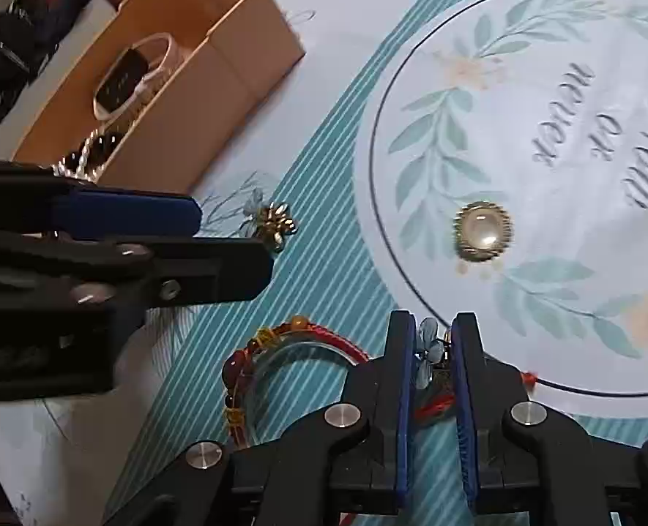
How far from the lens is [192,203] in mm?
172

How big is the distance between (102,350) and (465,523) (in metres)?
0.114

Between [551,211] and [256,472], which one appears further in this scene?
[551,211]

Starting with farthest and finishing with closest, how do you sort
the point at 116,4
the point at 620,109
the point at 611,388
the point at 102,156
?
the point at 116,4
the point at 102,156
the point at 620,109
the point at 611,388

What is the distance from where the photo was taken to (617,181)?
0.428 feet

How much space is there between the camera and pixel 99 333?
75 mm

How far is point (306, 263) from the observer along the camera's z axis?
6.77 inches

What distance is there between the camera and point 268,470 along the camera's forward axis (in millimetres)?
73

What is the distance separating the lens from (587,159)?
13.7cm

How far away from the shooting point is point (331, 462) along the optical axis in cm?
7.2

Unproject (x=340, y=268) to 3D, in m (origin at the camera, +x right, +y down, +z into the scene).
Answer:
(0.006, 0.002, 0.165)

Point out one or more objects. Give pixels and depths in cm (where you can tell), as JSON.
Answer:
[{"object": "beaded bracelet", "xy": [292, 361]}, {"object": "small blue flower earring", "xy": [429, 351], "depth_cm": 13.8}]

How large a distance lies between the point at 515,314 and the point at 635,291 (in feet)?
0.134

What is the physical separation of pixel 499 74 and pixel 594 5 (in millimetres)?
66

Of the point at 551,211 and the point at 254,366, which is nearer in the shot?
the point at 551,211

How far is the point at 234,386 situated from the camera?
15.9 cm

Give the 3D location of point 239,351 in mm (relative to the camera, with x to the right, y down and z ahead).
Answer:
(-32, 33, 162)

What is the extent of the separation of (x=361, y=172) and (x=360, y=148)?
12mm
